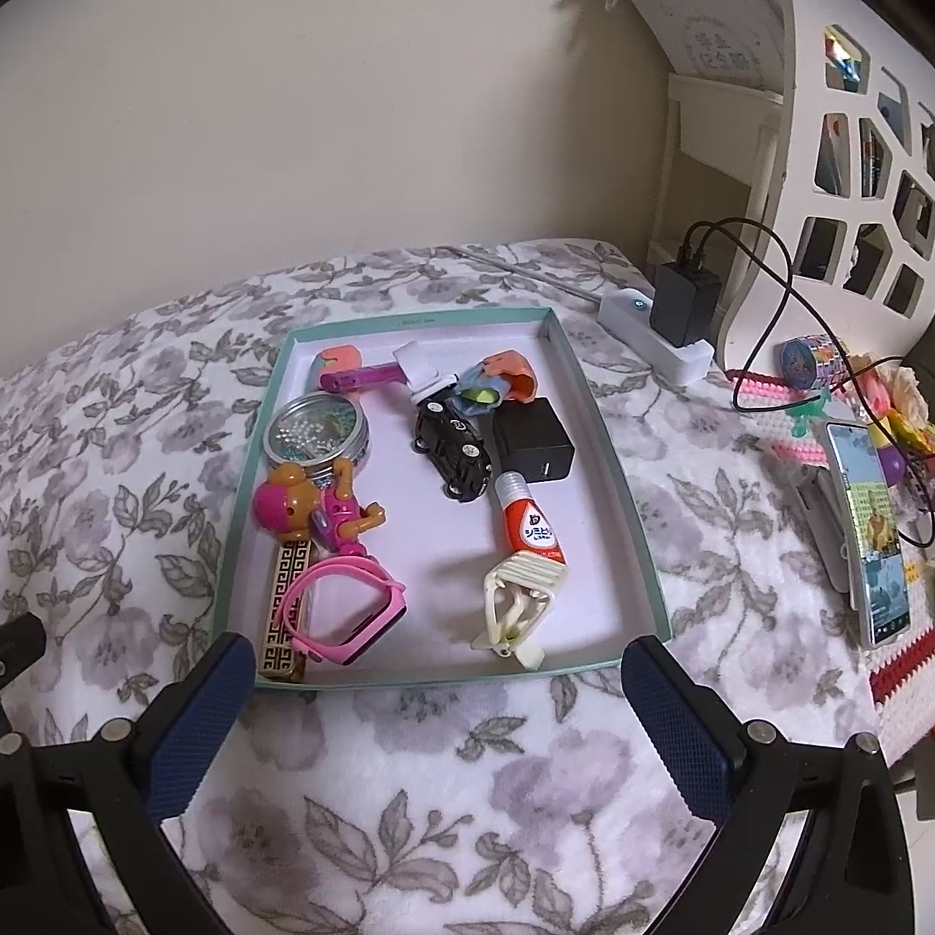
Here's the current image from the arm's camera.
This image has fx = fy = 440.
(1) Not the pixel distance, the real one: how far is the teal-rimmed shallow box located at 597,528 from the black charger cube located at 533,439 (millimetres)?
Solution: 66 mm
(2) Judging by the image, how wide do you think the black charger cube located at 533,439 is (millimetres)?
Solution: 47 mm
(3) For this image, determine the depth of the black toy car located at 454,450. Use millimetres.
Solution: 260 mm
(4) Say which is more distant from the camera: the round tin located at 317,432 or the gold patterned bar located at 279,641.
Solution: the round tin
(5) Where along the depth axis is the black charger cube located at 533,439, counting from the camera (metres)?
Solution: 0.260 m
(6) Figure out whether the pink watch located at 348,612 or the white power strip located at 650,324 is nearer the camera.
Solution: the pink watch
